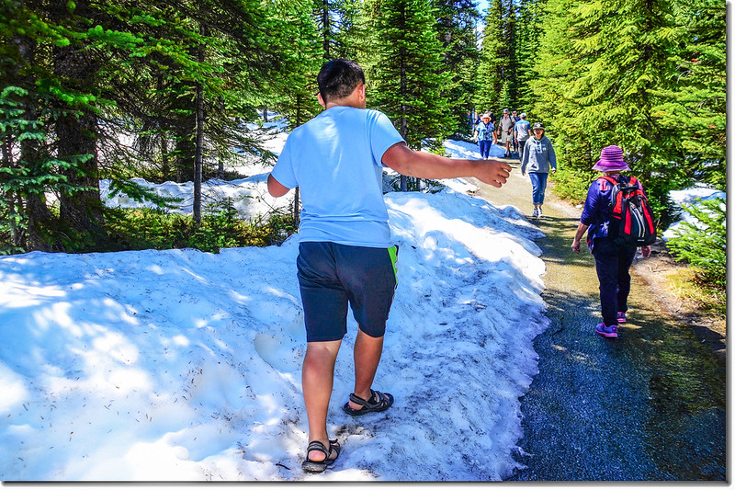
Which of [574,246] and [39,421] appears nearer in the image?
[39,421]

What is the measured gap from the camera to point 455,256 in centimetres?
781

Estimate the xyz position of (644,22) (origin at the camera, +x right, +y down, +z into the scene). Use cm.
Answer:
(586, -471, 959)

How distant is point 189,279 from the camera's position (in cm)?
454

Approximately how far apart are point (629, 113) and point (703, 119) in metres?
5.12

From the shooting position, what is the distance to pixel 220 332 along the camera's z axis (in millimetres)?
3670

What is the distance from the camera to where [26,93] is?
464 centimetres

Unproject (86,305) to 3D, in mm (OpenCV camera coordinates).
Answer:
(-2067, 447, 3338)

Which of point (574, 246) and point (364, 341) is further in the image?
point (574, 246)

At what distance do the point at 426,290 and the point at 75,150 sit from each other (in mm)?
5143

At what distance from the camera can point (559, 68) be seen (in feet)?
46.2

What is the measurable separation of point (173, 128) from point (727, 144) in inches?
311

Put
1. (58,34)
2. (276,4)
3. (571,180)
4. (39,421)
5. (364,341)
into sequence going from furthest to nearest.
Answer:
(571,180), (276,4), (58,34), (364,341), (39,421)

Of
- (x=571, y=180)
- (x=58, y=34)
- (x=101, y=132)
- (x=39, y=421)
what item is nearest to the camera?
(x=39, y=421)

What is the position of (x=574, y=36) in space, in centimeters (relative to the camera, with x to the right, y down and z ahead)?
(647, -651, 1416)

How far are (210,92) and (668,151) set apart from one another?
908 centimetres

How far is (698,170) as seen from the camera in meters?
7.27

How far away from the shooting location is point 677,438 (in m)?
3.26

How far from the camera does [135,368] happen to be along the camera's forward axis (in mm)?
2992

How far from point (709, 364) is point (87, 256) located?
242 inches

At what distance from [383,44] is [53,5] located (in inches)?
399

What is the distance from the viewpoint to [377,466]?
2742mm

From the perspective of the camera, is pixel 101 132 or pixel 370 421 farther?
pixel 101 132
